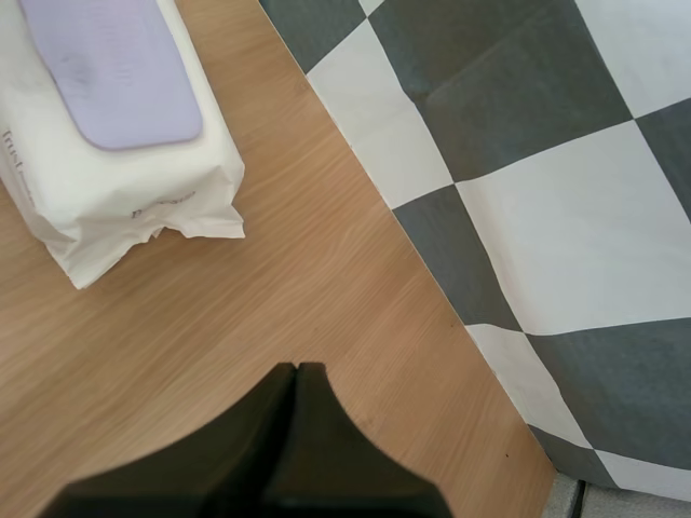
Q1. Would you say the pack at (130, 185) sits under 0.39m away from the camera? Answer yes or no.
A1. yes

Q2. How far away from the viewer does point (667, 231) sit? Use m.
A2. 0.263

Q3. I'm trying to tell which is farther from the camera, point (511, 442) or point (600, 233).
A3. point (511, 442)

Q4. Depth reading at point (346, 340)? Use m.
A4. 0.370

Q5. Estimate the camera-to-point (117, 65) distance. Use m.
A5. 0.220

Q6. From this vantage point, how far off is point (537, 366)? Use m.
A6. 0.415

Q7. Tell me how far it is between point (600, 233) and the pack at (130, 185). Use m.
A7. 0.303

